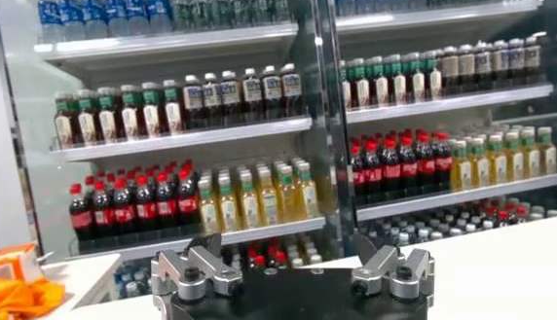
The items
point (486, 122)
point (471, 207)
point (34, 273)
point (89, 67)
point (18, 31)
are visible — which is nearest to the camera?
point (34, 273)

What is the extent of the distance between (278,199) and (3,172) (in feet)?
4.578

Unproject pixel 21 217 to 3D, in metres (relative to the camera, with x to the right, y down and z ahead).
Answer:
(-1.269, 0.284, 1.529)

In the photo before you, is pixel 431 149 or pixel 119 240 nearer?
pixel 119 240

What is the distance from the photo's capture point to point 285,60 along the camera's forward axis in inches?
52.83

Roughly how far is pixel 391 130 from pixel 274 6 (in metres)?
0.749

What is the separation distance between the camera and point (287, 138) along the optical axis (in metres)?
1.438

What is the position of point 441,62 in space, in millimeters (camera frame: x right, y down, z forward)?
(625, -373, 1247)

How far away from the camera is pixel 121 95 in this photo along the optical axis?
1.087 m

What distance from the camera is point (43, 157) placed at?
1005 mm

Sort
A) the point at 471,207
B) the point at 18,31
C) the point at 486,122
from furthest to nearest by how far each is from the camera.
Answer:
the point at 486,122 > the point at 471,207 > the point at 18,31

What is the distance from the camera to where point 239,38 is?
1130 mm

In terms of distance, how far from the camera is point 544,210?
1374 mm

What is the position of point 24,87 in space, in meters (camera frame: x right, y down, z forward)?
(-0.801, -0.230, 0.979)

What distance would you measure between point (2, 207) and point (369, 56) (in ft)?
6.287

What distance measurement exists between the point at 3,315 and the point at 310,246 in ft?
3.184

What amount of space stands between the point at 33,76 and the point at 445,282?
4.206 ft

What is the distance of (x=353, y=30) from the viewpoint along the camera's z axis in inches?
48.30

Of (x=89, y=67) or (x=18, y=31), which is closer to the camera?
(x=18, y=31)

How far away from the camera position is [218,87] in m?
1.104

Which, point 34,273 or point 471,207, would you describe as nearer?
point 34,273

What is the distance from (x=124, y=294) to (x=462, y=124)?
166.8 cm

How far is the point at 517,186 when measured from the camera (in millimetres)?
1255
